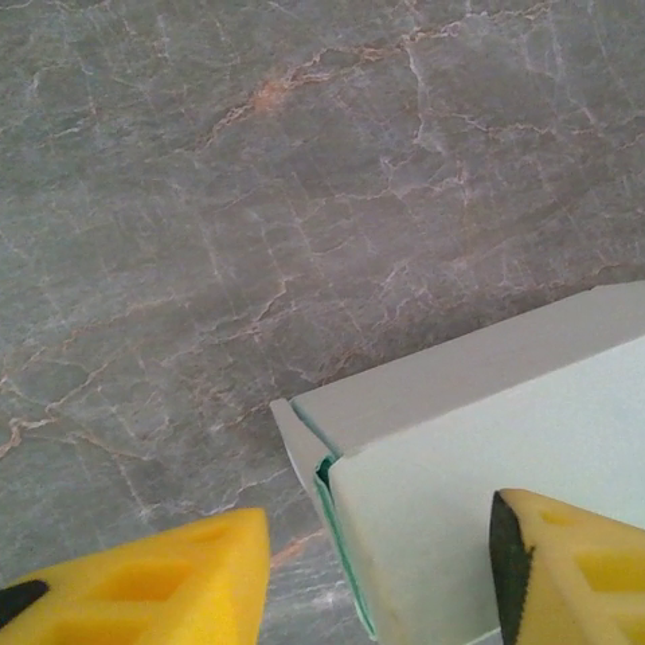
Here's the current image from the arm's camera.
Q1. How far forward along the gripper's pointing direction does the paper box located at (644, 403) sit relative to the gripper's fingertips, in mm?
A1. 30 millimetres forward.

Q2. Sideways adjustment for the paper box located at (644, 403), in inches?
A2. 2.3 inches right.

